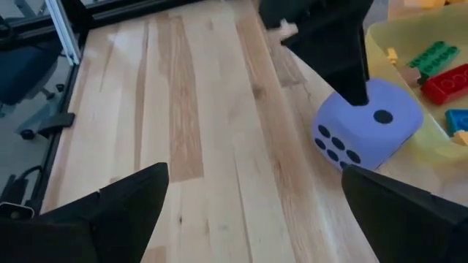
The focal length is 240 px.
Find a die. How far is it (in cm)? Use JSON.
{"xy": [365, 124], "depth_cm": 22.2}
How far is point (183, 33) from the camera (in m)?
0.47
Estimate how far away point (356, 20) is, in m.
0.14
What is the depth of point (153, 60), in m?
0.44
